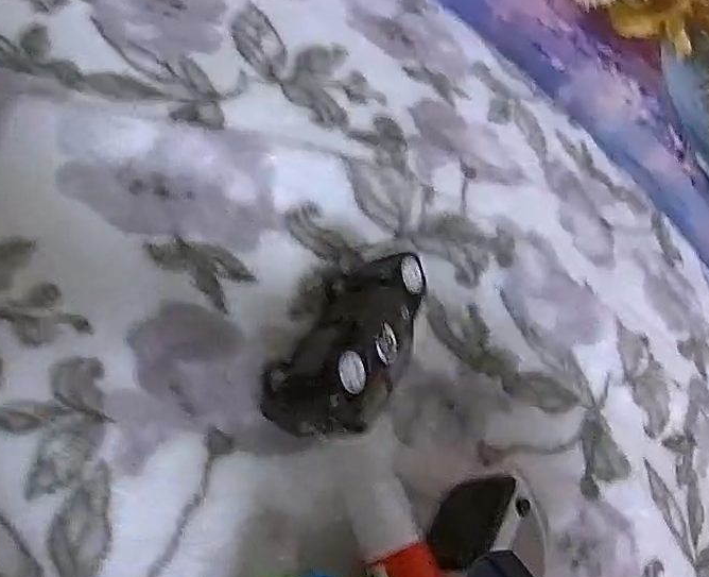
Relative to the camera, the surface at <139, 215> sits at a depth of 20.6 cm.
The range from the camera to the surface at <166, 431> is 17.8 cm.
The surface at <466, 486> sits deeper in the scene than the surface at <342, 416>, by 3.0 cm.
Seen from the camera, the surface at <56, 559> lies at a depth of 14.6 cm.
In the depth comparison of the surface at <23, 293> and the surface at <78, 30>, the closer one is the surface at <23, 293>.
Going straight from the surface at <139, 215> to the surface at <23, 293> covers 4.9 cm.
